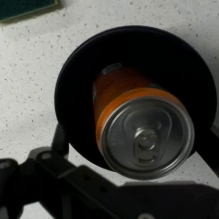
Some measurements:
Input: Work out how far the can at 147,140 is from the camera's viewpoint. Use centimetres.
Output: 13.0 centimetres
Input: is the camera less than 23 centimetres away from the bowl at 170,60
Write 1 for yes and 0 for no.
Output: 1
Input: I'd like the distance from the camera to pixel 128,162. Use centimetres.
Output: 13.5 centimetres
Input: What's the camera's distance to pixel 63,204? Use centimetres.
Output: 9.8 centimetres
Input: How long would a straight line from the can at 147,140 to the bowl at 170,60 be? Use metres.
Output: 0.067 metres
